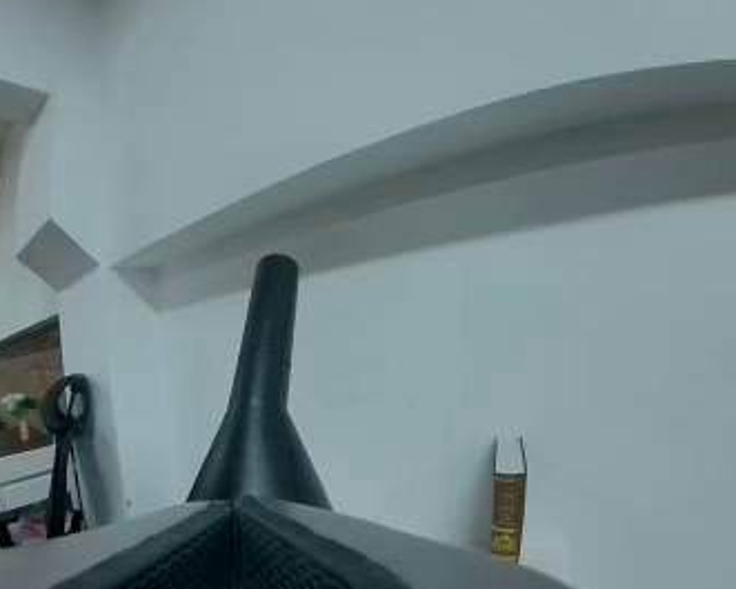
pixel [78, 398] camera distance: 73 centimetres
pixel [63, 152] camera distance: 69 centimetres
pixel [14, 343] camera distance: 161 centimetres
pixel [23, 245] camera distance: 71 centimetres
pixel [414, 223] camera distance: 67 centimetres
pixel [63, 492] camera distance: 53 centimetres
